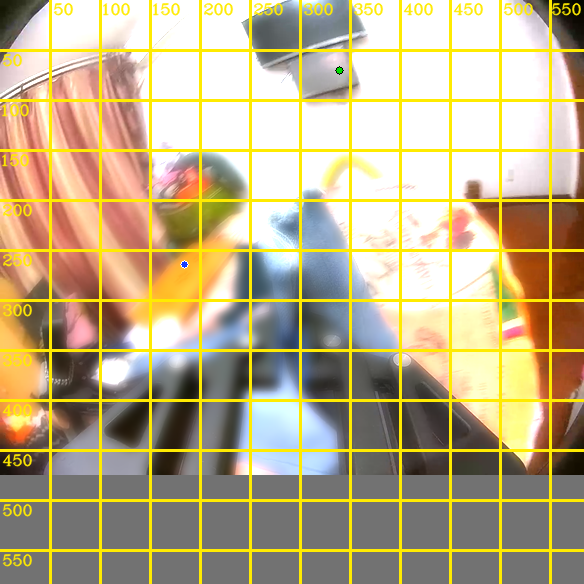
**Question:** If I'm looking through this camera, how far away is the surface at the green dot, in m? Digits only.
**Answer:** 1.00

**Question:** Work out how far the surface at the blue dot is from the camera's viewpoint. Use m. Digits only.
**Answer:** 0.95

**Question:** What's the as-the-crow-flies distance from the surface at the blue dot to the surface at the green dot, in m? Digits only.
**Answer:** 1.34

